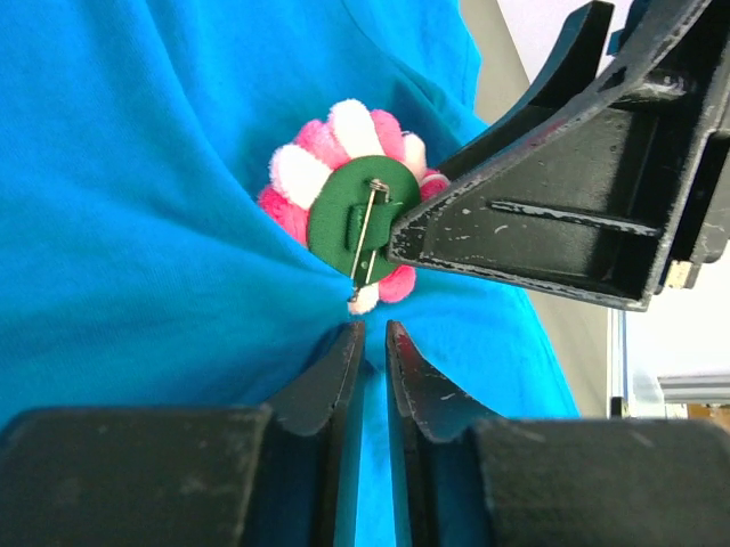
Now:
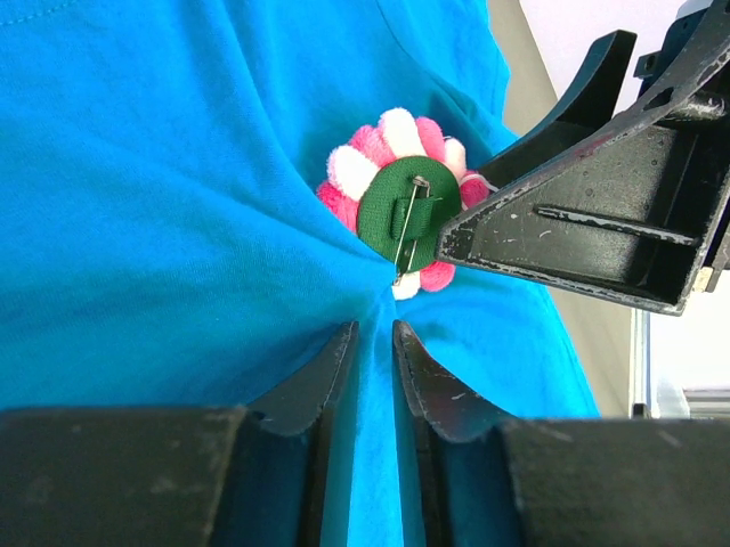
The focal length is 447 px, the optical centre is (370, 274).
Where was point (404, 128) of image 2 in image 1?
[358, 123]
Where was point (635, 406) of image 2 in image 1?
[612, 405]
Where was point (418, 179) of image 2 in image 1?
[375, 182]
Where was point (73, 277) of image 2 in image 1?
out of view
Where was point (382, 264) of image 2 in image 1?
[337, 279]
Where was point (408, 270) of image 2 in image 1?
[366, 283]
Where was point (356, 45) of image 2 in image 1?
[307, 26]
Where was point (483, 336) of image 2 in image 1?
[456, 344]
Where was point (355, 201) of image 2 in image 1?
[304, 209]
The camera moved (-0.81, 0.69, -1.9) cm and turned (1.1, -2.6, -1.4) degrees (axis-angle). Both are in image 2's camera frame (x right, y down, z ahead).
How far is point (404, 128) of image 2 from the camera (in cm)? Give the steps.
In image 1: (358, 123)
Lens distortion: small
Without the rotation = (358, 123) rotated by (-1.1, 2.6, 1.4) degrees = (382, 133)
Parallax in x = 382 - 404 = -22 px
Pixels from centre = 382 - 370 = 12 px
Depth = (focal length * move right - pixels from centre * move ahead) / parallax = (447 * (-0.81) - 12 * (-1.9)) / (-22) = (-362.07 - (-22.8)) / (-22) = -339.27 / (-22) = 15.4 cm
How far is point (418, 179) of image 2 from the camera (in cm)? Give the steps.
In image 1: (375, 182)
Lens distortion: small
Without the rotation = (375, 182) rotated by (-1.1, 2.6, 1.4) degrees = (397, 191)
Parallax in x = 397 - 418 = -21 px
Pixels from centre = 397 - 370 = 27 px
Depth = (focal length * move right - pixels from centre * move ahead) / parallax = (447 * (-0.81) - 27 * (-1.9)) / (-21) = (-362.07 - (-51.3)) / (-21) = -310.77 / (-21) = 14.8 cm
